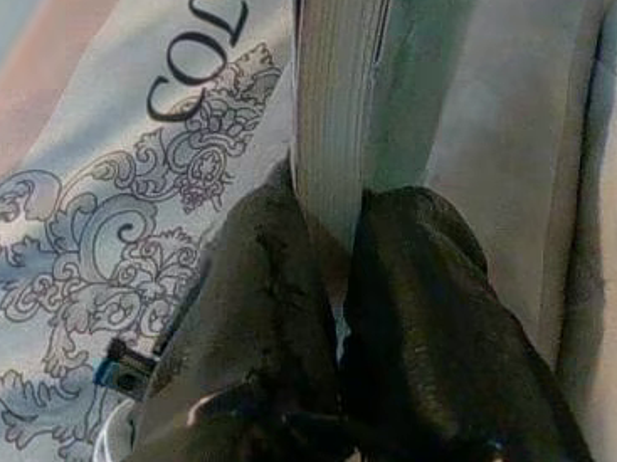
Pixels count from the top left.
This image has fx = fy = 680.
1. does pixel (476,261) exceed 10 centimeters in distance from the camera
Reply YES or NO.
NO.
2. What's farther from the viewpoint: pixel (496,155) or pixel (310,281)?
Pixel (496,155).
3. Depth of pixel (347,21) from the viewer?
6.9 centimeters.
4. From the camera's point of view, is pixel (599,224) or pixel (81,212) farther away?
Pixel (81,212).
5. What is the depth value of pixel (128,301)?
52.1 centimeters.
